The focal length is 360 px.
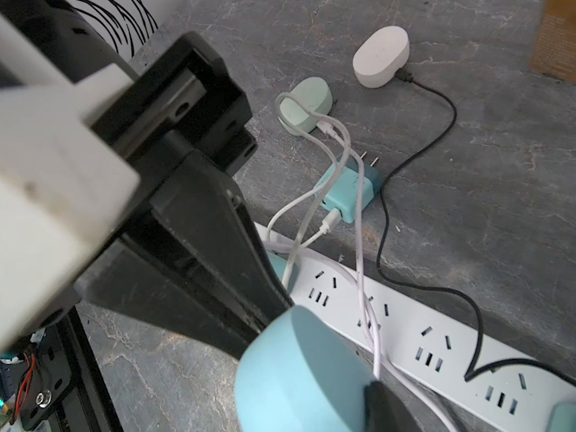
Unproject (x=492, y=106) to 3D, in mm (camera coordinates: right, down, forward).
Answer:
(204, -102, 347)

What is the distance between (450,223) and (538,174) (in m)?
0.087

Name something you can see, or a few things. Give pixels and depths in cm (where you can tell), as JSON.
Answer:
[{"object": "black cable", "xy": [430, 145]}, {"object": "white case", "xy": [382, 57], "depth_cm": 37.2}, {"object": "power strip", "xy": [430, 340], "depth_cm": 27.0}, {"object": "loose adapter", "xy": [345, 195], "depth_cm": 32.0}]

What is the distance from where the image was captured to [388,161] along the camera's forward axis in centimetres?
34.0

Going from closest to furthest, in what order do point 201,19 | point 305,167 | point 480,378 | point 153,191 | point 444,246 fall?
point 153,191, point 480,378, point 444,246, point 305,167, point 201,19

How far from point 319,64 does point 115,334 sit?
34.9 cm

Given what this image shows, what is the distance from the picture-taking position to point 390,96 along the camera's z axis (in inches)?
14.67

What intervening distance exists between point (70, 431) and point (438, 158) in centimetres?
41.8

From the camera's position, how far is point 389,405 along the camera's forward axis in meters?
0.081

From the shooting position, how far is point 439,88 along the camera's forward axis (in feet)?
1.217

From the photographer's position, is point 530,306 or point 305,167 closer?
point 530,306

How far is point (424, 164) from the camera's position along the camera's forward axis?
33.7cm

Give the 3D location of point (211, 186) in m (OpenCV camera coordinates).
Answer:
(-0.022, -0.008, 0.105)

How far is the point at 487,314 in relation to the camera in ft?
0.922

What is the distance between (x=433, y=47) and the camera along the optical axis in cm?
39.2

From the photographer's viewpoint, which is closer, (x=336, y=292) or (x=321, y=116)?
(x=336, y=292)

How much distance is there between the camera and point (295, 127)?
0.363 meters

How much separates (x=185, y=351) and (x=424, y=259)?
0.747 ft
